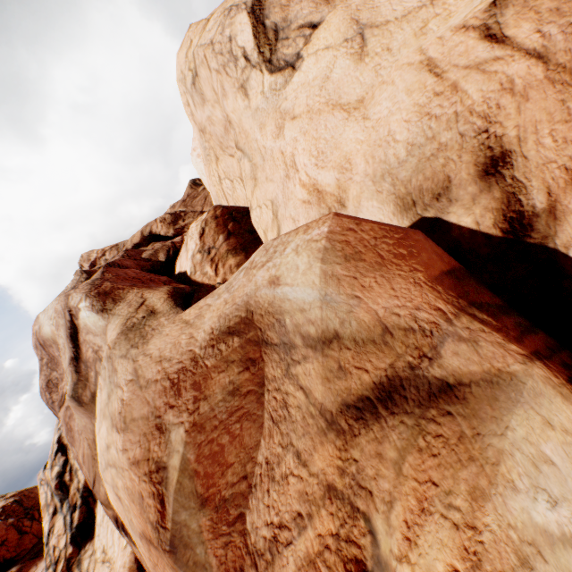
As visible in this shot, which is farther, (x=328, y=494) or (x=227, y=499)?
(x=227, y=499)

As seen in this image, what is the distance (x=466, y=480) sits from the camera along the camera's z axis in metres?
2.92

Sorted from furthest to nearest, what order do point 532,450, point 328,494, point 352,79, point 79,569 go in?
point 79,569
point 352,79
point 328,494
point 532,450

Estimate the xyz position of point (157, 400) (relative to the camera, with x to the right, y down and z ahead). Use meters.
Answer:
(-1.96, 1.76, 4.38)

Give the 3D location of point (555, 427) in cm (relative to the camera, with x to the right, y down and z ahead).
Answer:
(250, 132, 266)

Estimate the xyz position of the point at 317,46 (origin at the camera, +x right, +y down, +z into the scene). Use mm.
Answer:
(737, -5572, 6641)

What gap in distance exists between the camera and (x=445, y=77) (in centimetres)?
419

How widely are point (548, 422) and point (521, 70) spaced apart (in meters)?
4.22

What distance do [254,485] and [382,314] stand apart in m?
2.90

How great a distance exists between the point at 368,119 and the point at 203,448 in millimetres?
6203

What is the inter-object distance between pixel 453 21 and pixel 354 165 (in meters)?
2.67

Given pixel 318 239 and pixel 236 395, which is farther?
pixel 236 395

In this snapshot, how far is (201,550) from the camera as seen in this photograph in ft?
12.3

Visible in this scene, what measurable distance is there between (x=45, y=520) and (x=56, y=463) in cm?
230

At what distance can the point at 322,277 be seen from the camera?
3547mm

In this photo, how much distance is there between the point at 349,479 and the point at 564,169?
14.4ft

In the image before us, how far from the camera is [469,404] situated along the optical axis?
3047 millimetres

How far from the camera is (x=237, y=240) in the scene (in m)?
8.46

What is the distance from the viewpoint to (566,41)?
347 centimetres

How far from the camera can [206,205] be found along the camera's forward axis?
35188 mm

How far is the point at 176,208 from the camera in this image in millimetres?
37812

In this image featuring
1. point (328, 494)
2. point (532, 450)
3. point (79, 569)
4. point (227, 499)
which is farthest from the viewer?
point (79, 569)

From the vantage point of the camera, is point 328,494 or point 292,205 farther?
point 292,205
